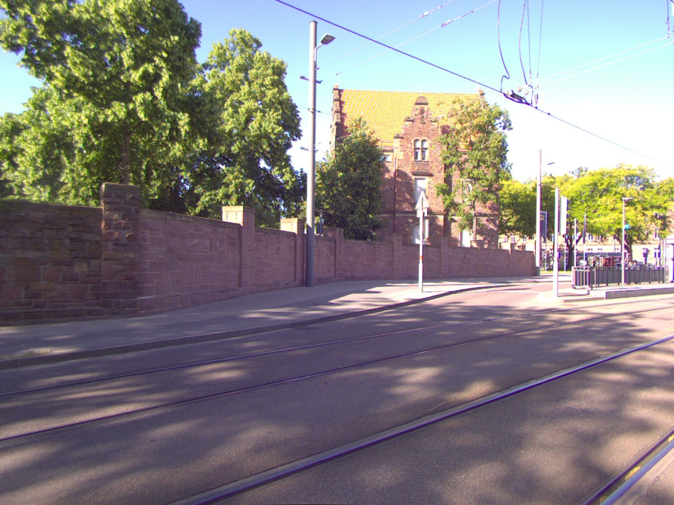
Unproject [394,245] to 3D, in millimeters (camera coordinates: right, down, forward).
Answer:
(3391, -423, 24697)

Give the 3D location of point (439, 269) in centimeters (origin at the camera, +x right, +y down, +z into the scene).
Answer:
(673, 112, 2787)

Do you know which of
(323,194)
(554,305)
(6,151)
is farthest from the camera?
(323,194)

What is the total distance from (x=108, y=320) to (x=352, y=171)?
787 inches

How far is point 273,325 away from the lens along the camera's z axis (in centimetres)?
869

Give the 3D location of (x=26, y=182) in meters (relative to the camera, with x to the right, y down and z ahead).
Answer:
(-10.94, -2.40, 14.05)

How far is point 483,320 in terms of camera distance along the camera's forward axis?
33.9 ft

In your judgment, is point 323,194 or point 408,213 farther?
point 408,213

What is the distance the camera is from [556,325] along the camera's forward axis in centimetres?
950

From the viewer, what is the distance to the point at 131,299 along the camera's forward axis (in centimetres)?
878

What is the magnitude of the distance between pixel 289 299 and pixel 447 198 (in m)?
31.0

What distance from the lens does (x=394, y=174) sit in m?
43.8

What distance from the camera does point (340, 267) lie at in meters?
21.7

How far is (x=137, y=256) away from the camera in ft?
29.4

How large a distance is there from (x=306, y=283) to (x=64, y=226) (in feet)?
32.6

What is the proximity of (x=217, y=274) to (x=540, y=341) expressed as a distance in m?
8.24

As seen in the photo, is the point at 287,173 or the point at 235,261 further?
the point at 287,173

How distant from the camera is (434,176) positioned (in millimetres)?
44210

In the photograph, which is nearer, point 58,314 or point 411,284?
point 58,314

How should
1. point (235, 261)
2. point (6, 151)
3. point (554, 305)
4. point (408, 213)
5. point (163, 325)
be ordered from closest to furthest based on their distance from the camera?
point (163, 325), point (235, 261), point (554, 305), point (6, 151), point (408, 213)

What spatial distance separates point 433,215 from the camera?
44.2 metres

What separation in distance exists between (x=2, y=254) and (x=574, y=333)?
37.1ft

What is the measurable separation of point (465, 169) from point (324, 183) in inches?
766
